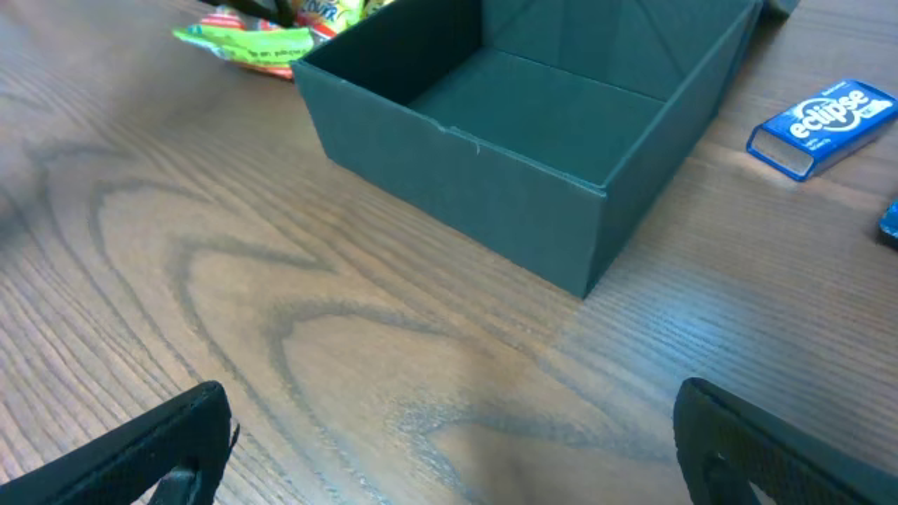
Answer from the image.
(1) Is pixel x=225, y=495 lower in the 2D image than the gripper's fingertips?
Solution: Yes.
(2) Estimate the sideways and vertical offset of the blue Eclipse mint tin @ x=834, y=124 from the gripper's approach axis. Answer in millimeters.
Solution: 226 mm right, then 29 mm up.
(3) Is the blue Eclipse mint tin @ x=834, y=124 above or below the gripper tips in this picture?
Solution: Above.
